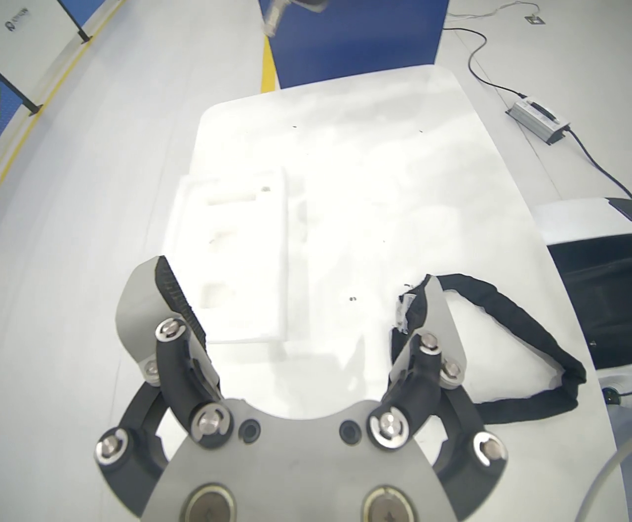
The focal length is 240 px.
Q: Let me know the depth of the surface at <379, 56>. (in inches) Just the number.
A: 21.6
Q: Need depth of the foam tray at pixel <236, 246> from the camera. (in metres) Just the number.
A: 0.373
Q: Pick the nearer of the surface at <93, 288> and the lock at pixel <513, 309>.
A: lock at pixel <513, 309>
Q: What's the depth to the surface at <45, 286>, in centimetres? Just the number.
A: 122.0
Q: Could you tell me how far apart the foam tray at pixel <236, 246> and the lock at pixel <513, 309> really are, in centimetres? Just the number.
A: 38.9
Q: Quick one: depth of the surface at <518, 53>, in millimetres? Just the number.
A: 1346
